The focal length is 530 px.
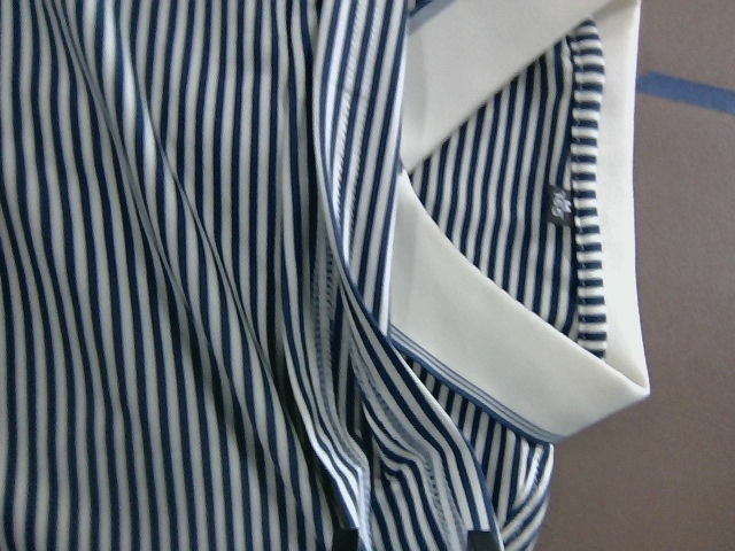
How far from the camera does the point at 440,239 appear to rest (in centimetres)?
19.7

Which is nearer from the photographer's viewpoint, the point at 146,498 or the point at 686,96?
the point at 146,498

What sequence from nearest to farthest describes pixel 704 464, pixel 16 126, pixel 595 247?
1. pixel 16 126
2. pixel 595 247
3. pixel 704 464

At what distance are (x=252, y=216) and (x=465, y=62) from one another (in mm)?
97

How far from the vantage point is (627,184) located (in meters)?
0.21

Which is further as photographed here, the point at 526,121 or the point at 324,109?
the point at 526,121

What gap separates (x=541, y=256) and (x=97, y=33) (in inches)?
6.85

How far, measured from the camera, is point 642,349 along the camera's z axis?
0.21m

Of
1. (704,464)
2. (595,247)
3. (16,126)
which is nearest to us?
(16,126)

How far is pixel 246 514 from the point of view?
184 millimetres

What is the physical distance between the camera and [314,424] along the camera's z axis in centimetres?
18.4

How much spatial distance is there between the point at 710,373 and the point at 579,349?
0.246 feet

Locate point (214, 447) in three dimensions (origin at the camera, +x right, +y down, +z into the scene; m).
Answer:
(-0.053, 0.060, 0.182)

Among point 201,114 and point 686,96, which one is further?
point 686,96

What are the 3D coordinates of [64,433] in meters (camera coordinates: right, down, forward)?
(-0.102, 0.054, 0.178)

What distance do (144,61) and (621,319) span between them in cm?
19.7

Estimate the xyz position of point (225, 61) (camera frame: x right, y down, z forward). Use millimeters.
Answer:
(-50, -74, 185)

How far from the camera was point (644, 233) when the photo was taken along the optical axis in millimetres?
221

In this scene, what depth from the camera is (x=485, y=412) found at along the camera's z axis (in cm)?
19.8

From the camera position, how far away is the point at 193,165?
183 mm

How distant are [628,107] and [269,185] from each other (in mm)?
142

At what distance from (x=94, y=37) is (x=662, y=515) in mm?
281

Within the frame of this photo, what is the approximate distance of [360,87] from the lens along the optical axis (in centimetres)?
18.6
